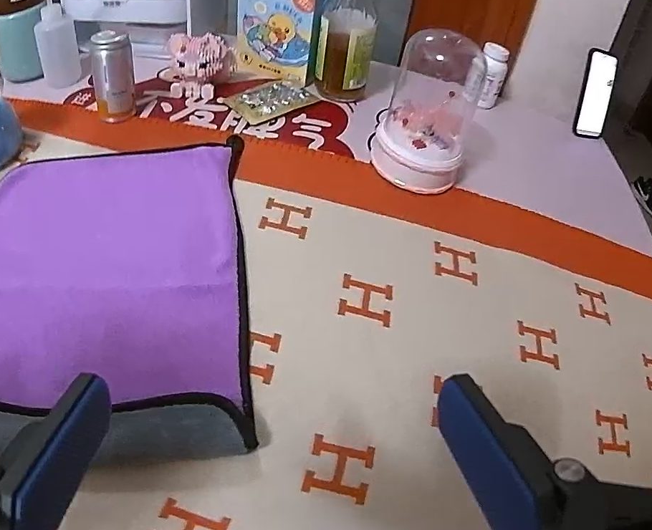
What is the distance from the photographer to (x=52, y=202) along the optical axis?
1.280 ft

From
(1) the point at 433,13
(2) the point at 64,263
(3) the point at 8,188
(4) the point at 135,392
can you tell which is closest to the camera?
(4) the point at 135,392

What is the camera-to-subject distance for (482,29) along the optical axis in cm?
62.2

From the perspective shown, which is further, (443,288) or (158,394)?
(443,288)

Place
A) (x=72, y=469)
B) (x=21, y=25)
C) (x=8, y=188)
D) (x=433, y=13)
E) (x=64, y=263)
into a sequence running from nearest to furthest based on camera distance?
1. (x=72, y=469)
2. (x=64, y=263)
3. (x=8, y=188)
4. (x=21, y=25)
5. (x=433, y=13)

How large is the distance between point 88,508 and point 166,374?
12.1 centimetres

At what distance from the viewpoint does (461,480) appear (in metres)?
0.297

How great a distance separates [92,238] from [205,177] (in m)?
0.133

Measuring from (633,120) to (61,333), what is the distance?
11.695 ft

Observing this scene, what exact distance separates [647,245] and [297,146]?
1.702 feet

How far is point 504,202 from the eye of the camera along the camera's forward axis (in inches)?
19.83

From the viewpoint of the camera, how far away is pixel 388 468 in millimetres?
297

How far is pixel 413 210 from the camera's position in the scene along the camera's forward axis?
0.468m

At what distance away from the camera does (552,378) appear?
1.190 ft

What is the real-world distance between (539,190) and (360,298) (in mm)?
326

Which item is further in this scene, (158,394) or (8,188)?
(8,188)

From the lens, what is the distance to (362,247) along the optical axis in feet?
1.388

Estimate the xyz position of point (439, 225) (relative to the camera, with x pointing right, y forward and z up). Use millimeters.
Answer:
(122, 458, 41)

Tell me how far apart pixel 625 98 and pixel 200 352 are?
3.468m

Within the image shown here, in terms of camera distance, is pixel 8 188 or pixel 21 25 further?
pixel 21 25

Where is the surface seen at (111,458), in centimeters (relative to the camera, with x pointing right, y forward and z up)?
(-14.3, 25.3, -13.5)

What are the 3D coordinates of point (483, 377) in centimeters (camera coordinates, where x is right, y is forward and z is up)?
(13.7, 35.4, -9.7)

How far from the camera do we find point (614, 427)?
33.7 centimetres
